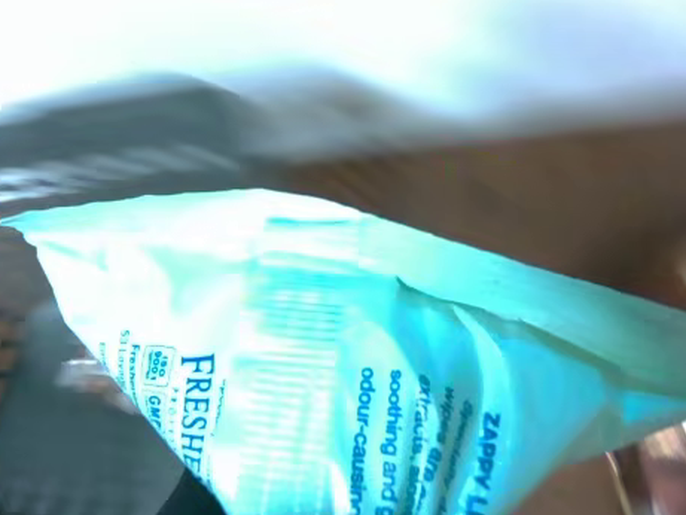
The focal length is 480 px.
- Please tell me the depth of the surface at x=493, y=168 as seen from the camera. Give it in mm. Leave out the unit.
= 497
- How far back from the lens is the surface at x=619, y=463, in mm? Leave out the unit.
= 366
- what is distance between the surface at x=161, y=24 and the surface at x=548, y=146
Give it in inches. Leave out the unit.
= 15
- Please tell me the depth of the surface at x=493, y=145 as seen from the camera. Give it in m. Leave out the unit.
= 0.51
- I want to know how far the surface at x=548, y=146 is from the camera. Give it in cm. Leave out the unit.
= 49
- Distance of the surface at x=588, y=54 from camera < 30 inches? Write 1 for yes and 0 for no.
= 1
